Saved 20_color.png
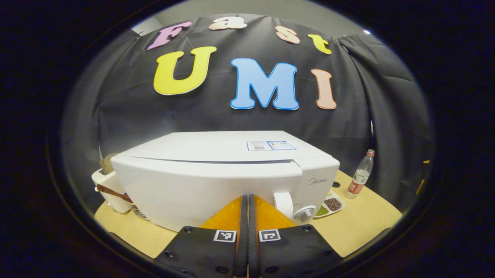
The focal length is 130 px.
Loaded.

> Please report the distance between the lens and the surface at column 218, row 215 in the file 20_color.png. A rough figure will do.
0.10 meters
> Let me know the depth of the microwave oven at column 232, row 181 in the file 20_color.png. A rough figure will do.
0.14 meters
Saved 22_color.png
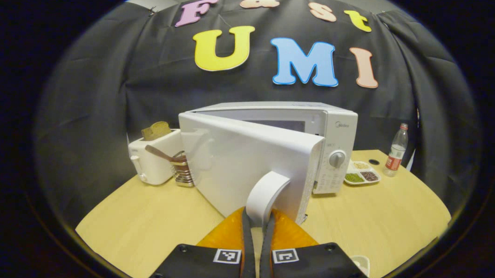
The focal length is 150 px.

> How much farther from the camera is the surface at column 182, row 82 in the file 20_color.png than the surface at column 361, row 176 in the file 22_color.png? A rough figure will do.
0.07 meters
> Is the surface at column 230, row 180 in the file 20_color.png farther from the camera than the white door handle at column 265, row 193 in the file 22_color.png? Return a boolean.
true
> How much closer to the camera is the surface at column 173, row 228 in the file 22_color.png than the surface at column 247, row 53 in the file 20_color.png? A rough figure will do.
0.24 meters
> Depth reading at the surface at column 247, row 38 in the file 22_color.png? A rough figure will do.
0.63 meters
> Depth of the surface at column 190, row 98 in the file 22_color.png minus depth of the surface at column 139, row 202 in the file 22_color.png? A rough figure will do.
0.40 meters
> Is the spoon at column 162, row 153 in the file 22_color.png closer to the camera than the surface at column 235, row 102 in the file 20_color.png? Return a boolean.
true
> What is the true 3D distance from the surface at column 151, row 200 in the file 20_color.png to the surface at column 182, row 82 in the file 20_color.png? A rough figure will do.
0.58 meters
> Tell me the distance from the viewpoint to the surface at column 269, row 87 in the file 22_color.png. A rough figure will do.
0.72 meters
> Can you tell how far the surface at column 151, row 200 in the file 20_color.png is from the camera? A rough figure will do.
0.15 meters
